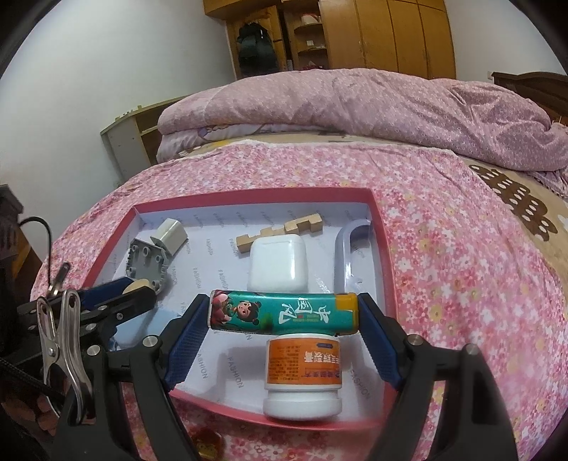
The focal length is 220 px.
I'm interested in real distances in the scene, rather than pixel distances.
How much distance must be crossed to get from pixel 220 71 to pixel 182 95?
98.3cm

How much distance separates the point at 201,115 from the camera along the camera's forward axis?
2.046 ft

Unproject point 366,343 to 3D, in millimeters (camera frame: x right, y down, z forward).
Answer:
(40, 51, 92)

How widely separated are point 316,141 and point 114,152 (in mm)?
1491

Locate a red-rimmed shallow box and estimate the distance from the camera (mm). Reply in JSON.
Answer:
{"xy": [382, 248], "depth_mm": 142}

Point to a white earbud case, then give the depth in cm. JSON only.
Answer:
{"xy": [279, 261], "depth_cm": 15.2}

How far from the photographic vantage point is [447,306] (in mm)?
121

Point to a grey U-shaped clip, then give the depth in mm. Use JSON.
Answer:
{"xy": [343, 254], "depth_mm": 152}

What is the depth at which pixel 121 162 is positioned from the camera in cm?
118.2

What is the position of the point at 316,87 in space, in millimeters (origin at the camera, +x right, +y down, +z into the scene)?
(95, -439, 522)

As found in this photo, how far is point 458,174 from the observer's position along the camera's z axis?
0.850 feet

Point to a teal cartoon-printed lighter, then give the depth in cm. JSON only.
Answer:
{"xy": [284, 314], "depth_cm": 10.5}

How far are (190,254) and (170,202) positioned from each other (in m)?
0.073

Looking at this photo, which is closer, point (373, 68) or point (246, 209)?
point (246, 209)

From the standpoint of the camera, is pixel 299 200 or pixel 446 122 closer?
pixel 299 200

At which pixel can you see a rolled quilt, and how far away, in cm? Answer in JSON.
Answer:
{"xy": [355, 103], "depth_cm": 49.1}

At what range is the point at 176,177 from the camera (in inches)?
16.15

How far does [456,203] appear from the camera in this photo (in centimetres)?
21.3

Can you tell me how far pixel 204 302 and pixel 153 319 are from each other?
0.077 meters

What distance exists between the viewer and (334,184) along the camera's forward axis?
0.262 meters

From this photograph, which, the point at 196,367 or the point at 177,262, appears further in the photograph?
the point at 177,262

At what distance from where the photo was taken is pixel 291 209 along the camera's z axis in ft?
0.664

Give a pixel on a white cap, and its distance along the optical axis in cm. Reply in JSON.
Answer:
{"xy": [170, 235], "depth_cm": 18.9}
